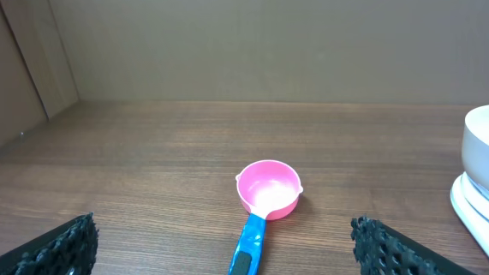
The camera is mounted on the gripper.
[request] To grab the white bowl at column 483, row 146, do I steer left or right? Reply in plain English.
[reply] Compared with the jaws, the white bowl at column 483, row 146 is off to the right.
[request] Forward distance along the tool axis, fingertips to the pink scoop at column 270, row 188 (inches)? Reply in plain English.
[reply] The pink scoop at column 270, row 188 lies ahead of the gripper tips, along the gripper axis, by 8.4 in.
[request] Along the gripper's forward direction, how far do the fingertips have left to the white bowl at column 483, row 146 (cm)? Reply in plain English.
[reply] In the pointing direction, the distance still to close between the jaws and the white bowl at column 483, row 146 is 15.4 cm.
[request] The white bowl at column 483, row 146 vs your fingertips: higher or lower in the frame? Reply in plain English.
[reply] In the frame, the white bowl at column 483, row 146 appears higher than the fingertips.
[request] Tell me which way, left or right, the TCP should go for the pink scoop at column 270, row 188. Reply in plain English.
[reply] The side of the gripper that the pink scoop at column 270, row 188 is on is the right.
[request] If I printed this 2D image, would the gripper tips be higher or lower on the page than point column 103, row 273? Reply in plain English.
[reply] In the 2D image, the gripper tips appear higher than point column 103, row 273.
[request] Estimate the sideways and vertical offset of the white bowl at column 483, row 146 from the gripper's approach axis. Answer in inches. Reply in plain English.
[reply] To center the white bowl at column 483, row 146 on the tool axis, the gripper moves 9.2 in right and 2.0 in down.
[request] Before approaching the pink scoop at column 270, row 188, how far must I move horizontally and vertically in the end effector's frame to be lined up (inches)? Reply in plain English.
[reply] The in-plane displacement from the gripper axis to the pink scoop at column 270, row 188 amounts to 1.9 in right and 5.7 in down.
